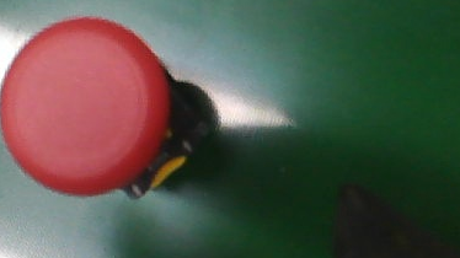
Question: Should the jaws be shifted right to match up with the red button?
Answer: No.

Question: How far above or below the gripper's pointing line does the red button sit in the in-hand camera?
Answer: 3 cm up.

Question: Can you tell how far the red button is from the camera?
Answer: 11 cm.

